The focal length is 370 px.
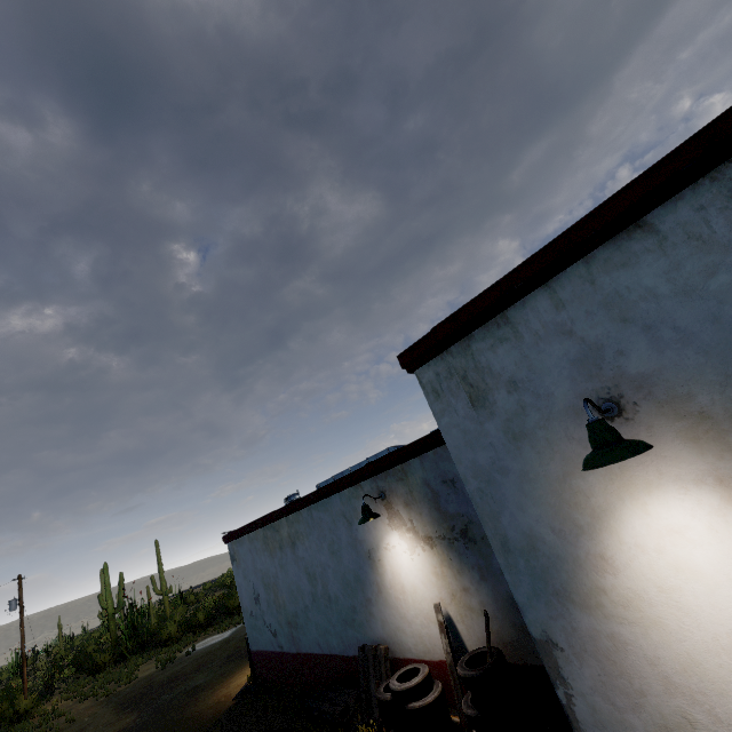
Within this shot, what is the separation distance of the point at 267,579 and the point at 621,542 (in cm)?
1001

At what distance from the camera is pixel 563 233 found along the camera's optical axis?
309cm

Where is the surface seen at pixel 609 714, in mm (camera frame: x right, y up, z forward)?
(2012, -2883, 3029)

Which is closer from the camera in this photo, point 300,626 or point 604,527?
point 604,527

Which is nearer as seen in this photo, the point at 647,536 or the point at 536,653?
the point at 647,536

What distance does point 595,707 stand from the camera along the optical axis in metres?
3.10

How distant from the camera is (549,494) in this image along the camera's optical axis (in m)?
3.31

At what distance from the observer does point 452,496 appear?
5914mm

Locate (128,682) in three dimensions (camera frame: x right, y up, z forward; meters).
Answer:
(-13.18, -17.56, 20.33)

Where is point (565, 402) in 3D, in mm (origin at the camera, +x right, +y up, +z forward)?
(1741, -314, 3193)

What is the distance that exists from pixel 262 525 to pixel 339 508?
3618 millimetres

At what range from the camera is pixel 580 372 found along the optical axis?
310cm

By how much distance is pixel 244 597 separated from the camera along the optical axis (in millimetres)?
11453

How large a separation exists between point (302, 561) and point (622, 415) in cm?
841

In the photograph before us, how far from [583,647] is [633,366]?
8.04 ft

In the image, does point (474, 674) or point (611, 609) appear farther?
point (474, 674)

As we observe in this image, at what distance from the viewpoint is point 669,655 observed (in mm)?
2736

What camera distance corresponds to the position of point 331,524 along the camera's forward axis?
8.20 metres

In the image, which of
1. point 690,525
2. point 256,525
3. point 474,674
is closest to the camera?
point 690,525

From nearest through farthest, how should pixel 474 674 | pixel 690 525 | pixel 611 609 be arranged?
1. pixel 690 525
2. pixel 611 609
3. pixel 474 674

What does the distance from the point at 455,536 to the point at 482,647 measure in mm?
1469

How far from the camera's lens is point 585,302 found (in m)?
3.06

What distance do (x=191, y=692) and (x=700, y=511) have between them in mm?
17215
